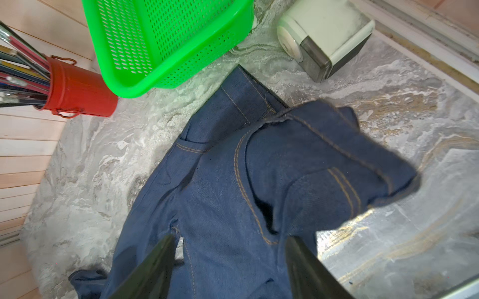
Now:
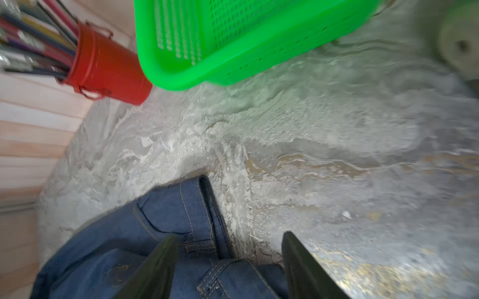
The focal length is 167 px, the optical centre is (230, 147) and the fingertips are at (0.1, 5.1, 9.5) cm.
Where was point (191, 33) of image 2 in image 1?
[141, 54]
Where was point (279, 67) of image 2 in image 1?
[207, 69]
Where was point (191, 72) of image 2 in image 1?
[144, 81]
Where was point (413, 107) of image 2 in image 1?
[280, 82]
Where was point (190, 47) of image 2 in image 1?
[142, 64]
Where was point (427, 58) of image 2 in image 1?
[281, 52]
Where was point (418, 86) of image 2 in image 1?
[280, 69]
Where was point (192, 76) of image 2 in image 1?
[145, 86]
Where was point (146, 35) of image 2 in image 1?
[105, 61]
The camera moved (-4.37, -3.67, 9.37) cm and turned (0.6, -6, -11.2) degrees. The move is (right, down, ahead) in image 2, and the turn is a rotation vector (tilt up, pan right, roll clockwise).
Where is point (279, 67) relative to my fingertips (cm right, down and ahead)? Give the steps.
Match in image 1: (207, 69)
Lens distortion: small
With the camera's turn undone = (207, 69) rotated by (-0.6, 6, 11.2) degrees = (240, 70)
Disparity in x = 240 − 279 = -39 px
Pixels from centre = 240 − 230 = 10 px
Depth = (focal length × move right − pixels from centre × move ahead) ÷ disparity = (167 × (-4.37) − 10 × 9.37) ÷ (-39) = (-729.79 − 93.7) ÷ (-39) = -823.49 ÷ (-39) = 21.1 cm
Right of the camera ≈ 6.2 cm
Down from the camera ≈ -9.5 cm
Offset = (right, down, depth) − fingertips = (6.2, -9.5, 21.1) − (0.1, 5.1, 9.5) = (6.1, -14.6, 11.6) cm
Between the fingers? no
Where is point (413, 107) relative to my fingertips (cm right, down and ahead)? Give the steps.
Match in image 1: (280, 82)
Lens distortion: small
With the camera's turn undone = (280, 82) rotated by (-0.6, 6, 11.2) degrees = (312, 94)
Disparity in x = 312 − 413 = -101 px
Pixels from centre = 312 − 230 = 82 px
Depth = (focal length × move right − pixels from centre × move ahead) ÷ disparity = (167 × (-4.37) − 82 × 9.37) ÷ (-101) = (-729.79 − 768.34) ÷ (-101) = -1498.13 ÷ (-101) = 14.8 cm
Right of the camera ≈ 16.3 cm
Down from the camera ≈ -3.3 cm
Offset = (right, down, depth) − fingertips = (16.3, -3.3, 14.8) − (0.1, 5.1, 9.5) = (16.2, -8.4, 5.3) cm
Between the fingers? no
